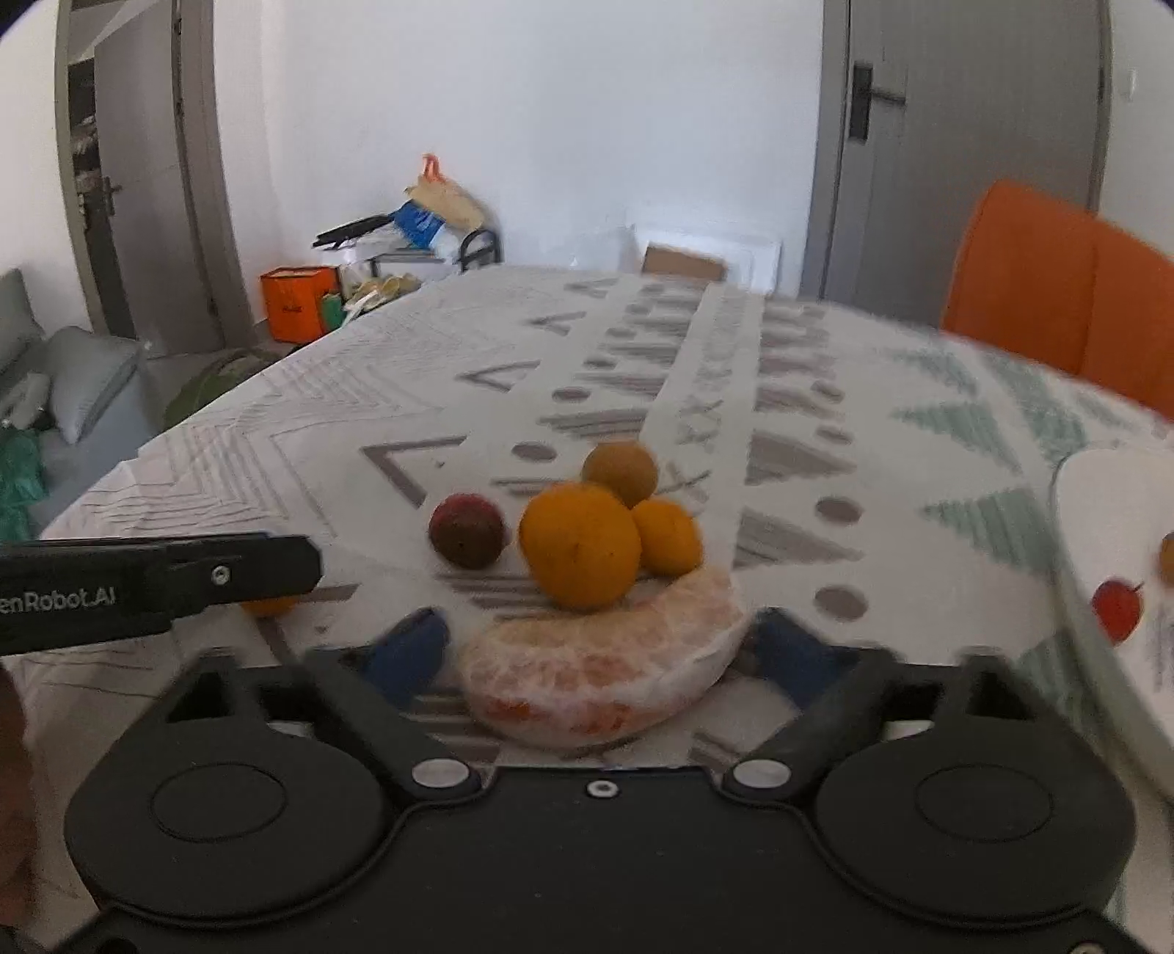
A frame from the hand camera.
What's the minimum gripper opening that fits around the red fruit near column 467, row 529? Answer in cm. Something like 2.6 centimetres.
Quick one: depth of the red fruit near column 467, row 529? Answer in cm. Approximately 17.3 centimetres.
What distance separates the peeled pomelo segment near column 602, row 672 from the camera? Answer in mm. I'd say 126 millimetres.
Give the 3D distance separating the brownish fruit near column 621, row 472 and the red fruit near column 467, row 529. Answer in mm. About 58 millimetres.
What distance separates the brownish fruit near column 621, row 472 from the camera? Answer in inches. Somewhere near 7.7 inches.
